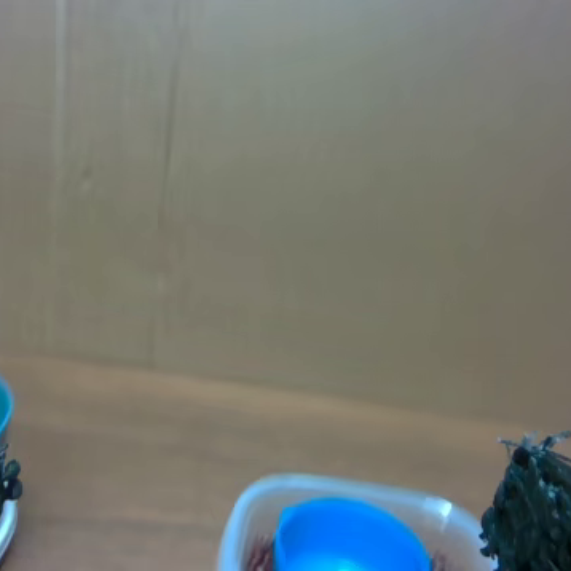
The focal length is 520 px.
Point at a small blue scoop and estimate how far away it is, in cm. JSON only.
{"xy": [335, 536], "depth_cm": 33.0}
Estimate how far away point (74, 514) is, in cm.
39.8
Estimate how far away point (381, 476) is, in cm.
48.6
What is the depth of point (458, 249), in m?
0.58
